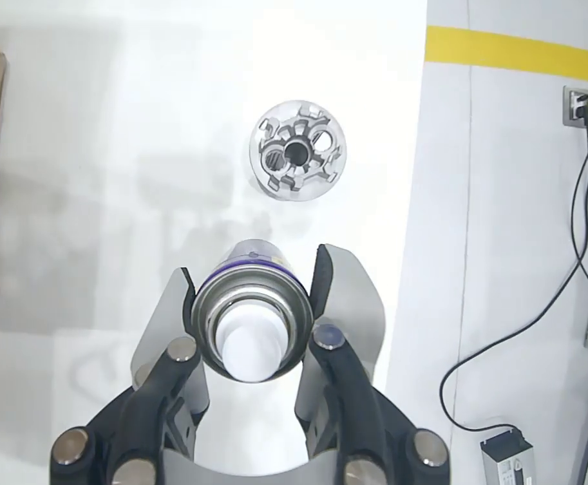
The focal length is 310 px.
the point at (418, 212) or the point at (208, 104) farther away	The point at (418, 212)
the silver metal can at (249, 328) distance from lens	9.1 cm
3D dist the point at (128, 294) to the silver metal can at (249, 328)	18.7 cm
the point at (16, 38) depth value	21.1 cm
